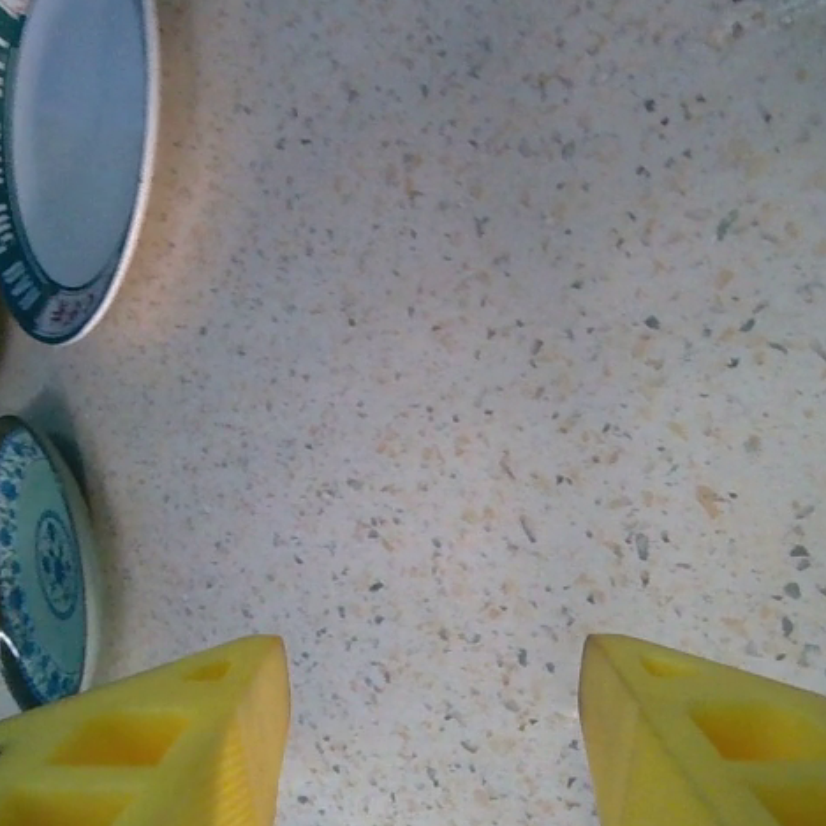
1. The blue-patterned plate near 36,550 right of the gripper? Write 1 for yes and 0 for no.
0
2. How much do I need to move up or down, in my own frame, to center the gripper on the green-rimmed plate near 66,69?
Up 8 centimetres
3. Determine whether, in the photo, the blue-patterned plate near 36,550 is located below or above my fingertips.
Above
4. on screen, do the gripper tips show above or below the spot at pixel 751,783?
Above
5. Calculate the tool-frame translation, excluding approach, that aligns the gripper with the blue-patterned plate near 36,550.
Left 20 centimetres; down 15 centimetres
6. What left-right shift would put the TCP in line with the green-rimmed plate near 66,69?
Left 15 centimetres
